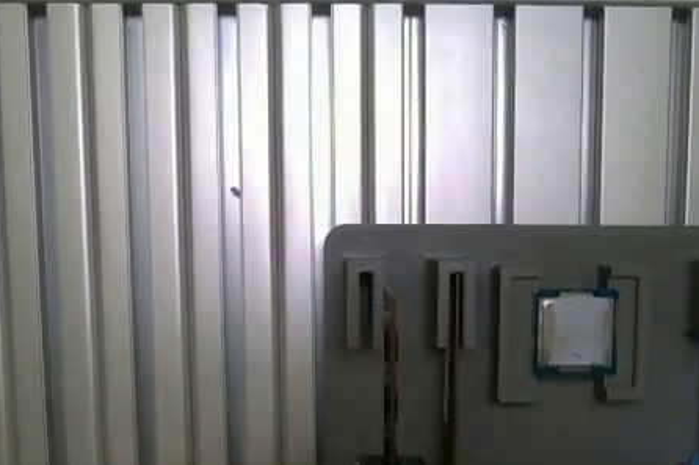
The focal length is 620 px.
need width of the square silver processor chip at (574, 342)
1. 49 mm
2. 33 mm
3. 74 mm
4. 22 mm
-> 2.
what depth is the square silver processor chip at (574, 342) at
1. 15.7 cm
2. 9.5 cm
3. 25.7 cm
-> 3.
